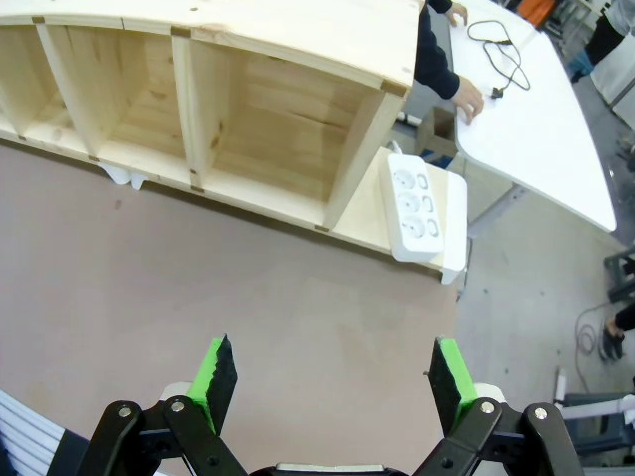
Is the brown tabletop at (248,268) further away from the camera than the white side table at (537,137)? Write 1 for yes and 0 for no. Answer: 0
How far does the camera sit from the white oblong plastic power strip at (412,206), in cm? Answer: The white oblong plastic power strip at (412,206) sits about 53.6 cm away.
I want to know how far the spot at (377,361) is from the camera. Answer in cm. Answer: Roughly 51.7 cm.
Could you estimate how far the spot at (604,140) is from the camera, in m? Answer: Estimated at 2.874 m.
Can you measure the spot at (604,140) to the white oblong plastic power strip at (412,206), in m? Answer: My estimate is 3.854 m.
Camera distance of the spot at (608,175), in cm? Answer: I'd estimate 260.9 cm.
